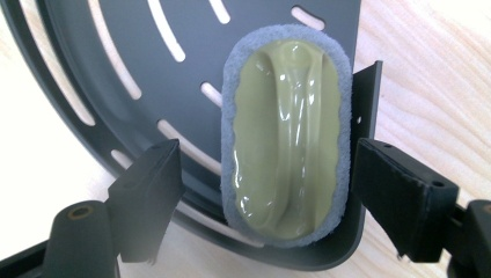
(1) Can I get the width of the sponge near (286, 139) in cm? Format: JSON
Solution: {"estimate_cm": 7.7}
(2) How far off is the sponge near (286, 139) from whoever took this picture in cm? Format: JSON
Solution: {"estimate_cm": 12.8}
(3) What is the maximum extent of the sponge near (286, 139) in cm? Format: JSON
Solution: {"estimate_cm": 13.4}
